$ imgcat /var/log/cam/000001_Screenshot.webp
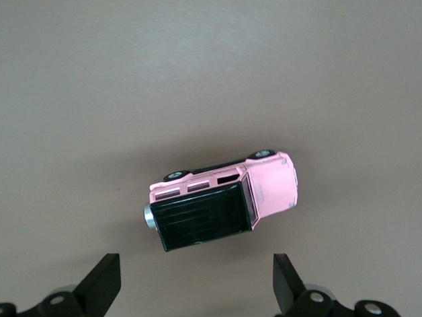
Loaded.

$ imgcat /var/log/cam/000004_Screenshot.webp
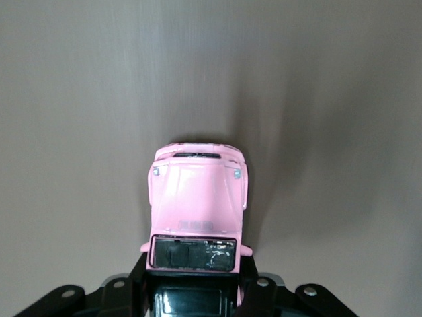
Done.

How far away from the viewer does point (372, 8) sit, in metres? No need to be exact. 0.13
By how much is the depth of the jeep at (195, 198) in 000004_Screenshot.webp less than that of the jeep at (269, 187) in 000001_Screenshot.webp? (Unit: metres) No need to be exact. 0.09
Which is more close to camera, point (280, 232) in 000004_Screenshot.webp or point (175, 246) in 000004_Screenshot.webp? point (175, 246) in 000004_Screenshot.webp
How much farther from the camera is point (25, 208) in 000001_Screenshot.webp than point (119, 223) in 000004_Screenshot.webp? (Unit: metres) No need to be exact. 0.07
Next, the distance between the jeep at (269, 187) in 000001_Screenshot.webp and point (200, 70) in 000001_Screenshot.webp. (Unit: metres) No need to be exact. 0.11
